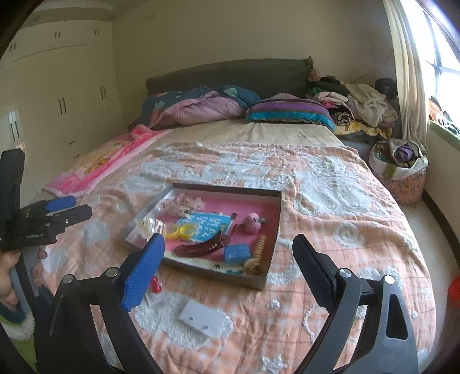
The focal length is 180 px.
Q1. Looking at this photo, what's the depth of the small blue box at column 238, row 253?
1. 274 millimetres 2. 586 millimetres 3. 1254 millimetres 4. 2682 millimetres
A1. 1

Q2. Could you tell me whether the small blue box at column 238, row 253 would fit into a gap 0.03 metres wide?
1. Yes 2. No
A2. 2

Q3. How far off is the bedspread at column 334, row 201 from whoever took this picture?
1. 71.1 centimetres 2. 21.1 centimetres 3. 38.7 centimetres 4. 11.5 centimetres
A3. 3

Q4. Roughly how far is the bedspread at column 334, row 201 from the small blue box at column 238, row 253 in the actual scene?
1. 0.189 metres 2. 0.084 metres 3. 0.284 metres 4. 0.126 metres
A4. 3

